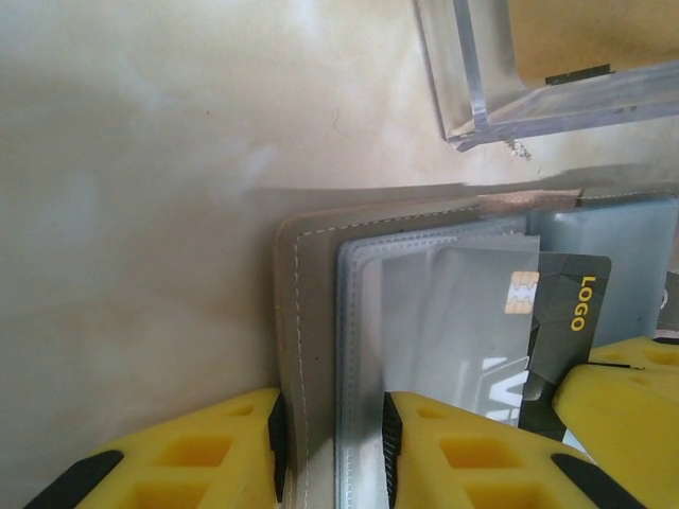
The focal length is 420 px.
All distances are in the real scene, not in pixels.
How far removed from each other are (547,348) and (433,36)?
0.272 ft

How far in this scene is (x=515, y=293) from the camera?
0.102 metres

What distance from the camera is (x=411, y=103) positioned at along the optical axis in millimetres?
94

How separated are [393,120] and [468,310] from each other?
47 mm

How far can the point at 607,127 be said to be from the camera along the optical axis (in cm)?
13.9

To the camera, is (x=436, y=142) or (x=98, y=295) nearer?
(x=98, y=295)

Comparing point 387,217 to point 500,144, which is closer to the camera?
point 387,217

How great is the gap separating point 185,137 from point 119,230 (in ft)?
0.063

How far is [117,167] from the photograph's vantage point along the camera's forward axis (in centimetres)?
6.6

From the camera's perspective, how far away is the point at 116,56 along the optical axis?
0.063 meters

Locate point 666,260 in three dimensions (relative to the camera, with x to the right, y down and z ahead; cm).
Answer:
(11.1, 0.1, 13.6)

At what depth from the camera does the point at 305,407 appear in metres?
0.086

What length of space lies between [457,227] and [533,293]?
2.8 cm

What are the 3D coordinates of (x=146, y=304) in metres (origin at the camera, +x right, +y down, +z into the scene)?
(-0.033, 0.008, 0.073)

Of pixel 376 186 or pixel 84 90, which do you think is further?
pixel 376 186

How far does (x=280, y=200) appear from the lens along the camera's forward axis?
0.083 meters

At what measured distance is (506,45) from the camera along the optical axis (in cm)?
10.3

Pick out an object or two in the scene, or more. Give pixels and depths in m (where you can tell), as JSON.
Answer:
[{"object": "counter", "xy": [127, 159], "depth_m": 0.067}, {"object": "clear tray", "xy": [467, 74]}, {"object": "card holder", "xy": [308, 318], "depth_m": 0.082}]
